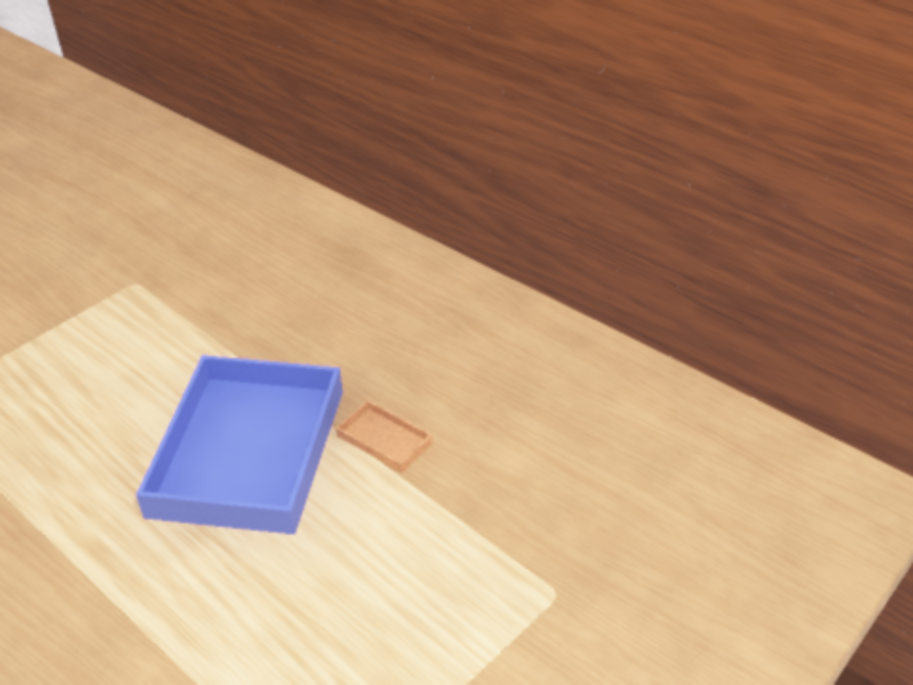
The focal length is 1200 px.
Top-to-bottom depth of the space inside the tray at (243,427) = 1.0 inches
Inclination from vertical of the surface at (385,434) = 90°
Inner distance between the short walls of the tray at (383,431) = 2.6 inches
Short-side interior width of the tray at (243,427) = 4.5 inches
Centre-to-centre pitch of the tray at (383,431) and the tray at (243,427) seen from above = 4.5 inches
